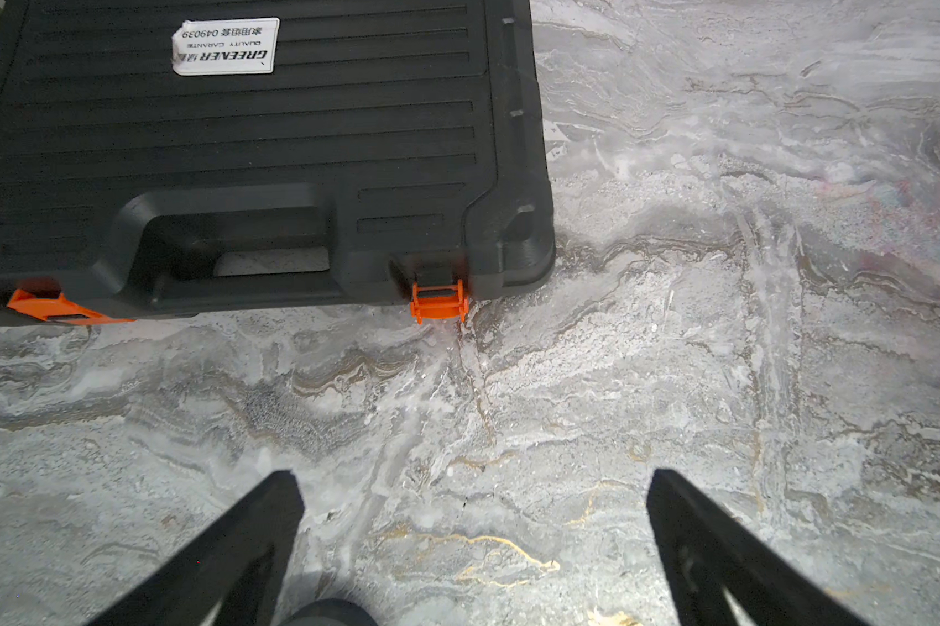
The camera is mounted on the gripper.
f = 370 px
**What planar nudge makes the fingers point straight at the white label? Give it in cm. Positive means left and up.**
(16.3, 10.7)

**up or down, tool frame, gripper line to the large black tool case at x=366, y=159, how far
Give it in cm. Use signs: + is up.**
5.2

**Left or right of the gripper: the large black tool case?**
left

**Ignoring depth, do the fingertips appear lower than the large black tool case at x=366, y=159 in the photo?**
Yes

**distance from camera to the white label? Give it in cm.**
23.4

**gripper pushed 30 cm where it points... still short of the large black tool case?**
No

